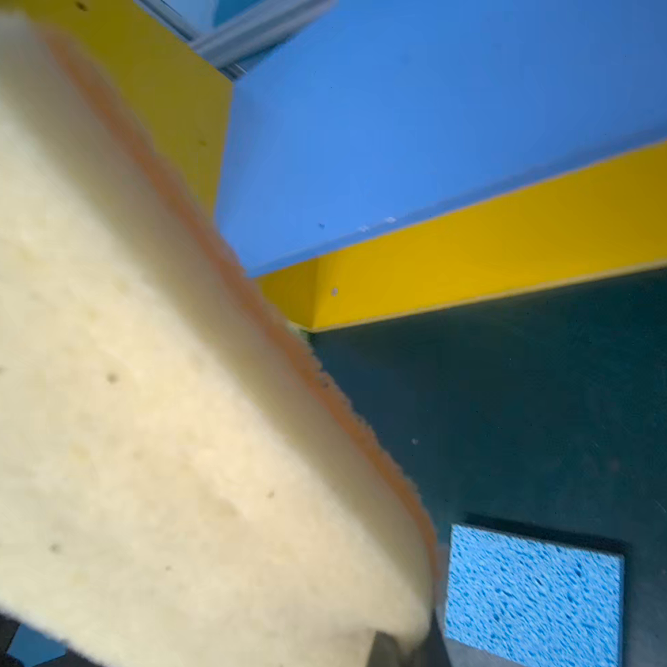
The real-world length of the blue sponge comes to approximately 11.8 cm.
